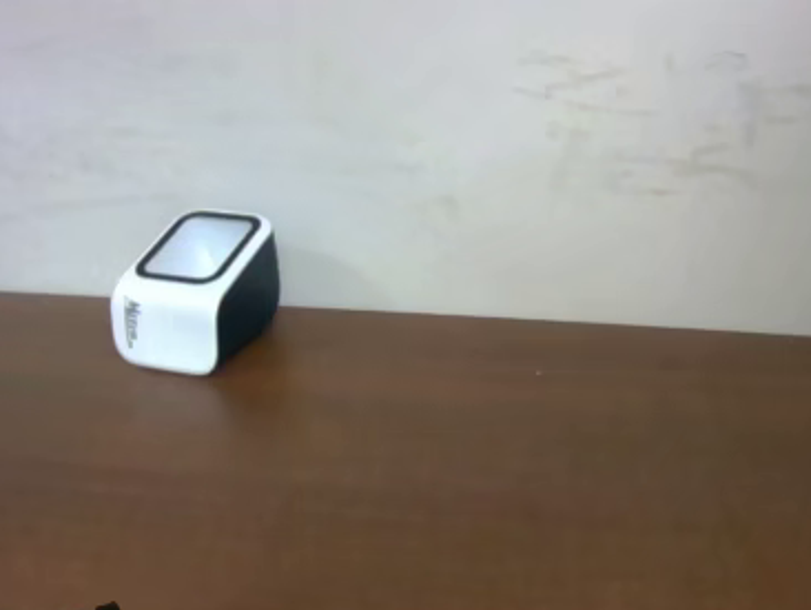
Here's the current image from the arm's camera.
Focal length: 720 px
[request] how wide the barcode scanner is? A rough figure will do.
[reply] 13 centimeters
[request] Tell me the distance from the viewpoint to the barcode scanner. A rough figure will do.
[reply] 51 centimeters
